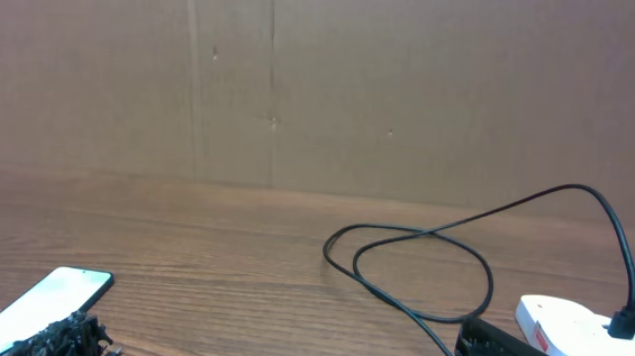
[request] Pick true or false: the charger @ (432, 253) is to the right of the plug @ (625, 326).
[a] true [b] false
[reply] b
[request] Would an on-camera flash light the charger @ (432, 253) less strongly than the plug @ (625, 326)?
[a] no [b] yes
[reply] b
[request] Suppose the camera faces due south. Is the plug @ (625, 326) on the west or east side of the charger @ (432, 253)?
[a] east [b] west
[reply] b
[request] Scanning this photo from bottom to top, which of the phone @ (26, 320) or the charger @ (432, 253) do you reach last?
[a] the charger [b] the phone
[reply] a
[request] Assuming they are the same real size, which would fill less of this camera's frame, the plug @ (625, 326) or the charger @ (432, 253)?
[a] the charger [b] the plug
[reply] a
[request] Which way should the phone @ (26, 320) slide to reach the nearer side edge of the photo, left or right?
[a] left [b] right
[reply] a
